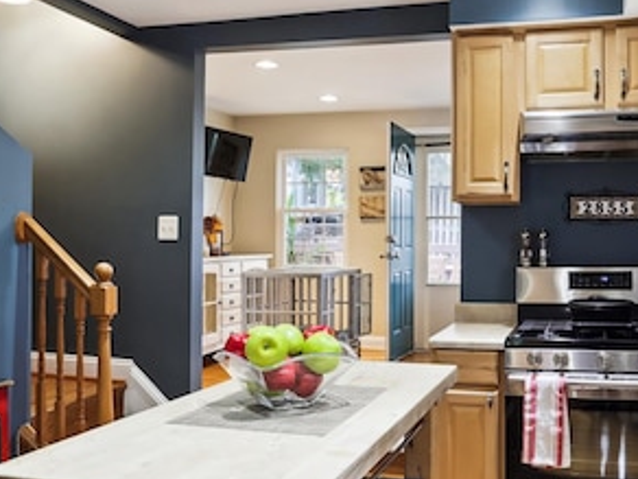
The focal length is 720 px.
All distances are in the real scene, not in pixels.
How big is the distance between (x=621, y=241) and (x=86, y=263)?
2955 millimetres

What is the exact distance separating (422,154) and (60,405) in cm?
505

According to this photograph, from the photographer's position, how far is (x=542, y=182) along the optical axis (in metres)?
3.36

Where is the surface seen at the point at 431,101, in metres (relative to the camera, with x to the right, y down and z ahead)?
(1.13, -1.36, 7.06)

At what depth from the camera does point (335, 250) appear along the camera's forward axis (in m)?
7.88

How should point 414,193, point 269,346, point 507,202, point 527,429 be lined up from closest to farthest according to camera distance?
point 269,346 < point 527,429 < point 507,202 < point 414,193

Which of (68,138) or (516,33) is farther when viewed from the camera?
(68,138)

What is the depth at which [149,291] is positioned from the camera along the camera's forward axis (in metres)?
4.19

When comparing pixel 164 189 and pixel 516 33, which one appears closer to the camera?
pixel 516 33

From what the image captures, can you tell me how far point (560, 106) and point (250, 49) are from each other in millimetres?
1803

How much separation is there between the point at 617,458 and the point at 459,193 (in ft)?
4.16

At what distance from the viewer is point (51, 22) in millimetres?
4397

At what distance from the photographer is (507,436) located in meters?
2.79

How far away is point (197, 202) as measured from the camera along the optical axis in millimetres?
4142

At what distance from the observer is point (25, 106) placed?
4472 millimetres

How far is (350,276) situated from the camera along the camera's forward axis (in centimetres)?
715

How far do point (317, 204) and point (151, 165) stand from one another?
12.8 ft

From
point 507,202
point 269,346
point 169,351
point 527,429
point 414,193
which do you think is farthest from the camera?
point 414,193

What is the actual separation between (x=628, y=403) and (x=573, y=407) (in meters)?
0.20

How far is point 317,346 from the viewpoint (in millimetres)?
1544

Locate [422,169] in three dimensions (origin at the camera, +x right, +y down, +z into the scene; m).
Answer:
(1.13, -0.75, 7.63)

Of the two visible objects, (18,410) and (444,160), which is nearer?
(18,410)

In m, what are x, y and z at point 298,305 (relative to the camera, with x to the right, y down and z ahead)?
(-0.17, 0.62, 6.94)
